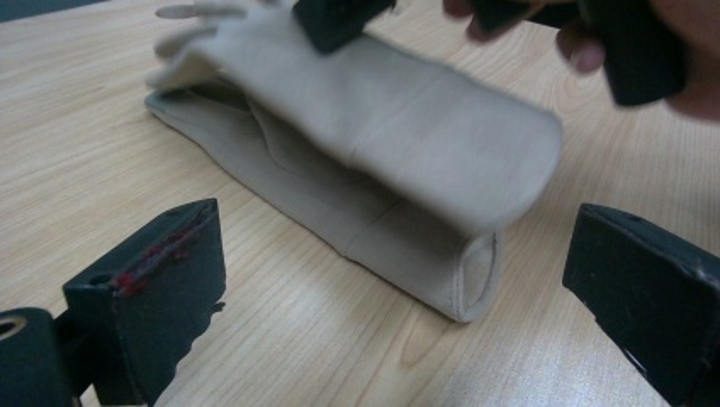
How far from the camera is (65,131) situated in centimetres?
22.8

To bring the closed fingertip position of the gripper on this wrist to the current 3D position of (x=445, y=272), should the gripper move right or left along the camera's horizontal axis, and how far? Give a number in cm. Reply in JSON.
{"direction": "right", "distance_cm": 2.8}

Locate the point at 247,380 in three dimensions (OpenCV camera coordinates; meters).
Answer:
(-0.039, 0.062, 0.128)

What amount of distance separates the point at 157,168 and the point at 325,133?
11.7cm

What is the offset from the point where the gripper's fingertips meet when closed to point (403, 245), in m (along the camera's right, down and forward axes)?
(0.010, 0.012, 0.058)

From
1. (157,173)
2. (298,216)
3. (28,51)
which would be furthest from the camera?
(28,51)

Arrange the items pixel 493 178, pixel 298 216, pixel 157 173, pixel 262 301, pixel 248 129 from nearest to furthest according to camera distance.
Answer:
pixel 493 178, pixel 262 301, pixel 298 216, pixel 157 173, pixel 248 129

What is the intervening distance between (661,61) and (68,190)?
0.893ft

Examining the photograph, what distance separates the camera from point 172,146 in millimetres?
221

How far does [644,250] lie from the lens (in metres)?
0.07

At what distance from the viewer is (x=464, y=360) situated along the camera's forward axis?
136 mm

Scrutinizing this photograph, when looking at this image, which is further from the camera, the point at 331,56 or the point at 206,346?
the point at 331,56

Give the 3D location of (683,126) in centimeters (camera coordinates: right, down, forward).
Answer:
(23.6, -5.7, 26.7)

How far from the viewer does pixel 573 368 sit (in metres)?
0.14

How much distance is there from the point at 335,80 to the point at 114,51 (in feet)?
0.89

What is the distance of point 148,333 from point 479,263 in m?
0.14

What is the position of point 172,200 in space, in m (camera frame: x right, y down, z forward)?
(-0.097, -0.002, 0.189)

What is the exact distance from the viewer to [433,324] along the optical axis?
5.76 inches

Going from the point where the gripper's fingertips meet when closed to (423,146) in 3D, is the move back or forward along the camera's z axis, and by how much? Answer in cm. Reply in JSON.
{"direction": "forward", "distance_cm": 2.1}

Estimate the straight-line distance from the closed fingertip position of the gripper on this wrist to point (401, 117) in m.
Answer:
0.05

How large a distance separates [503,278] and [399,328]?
0.05 m

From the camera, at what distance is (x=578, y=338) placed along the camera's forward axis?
145 mm

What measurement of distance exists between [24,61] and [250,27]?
25.2 centimetres

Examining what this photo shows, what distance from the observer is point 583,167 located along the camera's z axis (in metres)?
0.23

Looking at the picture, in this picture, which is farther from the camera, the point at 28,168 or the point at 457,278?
the point at 28,168

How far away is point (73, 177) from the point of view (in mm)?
198

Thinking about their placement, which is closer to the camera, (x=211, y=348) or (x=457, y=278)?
(x=211, y=348)
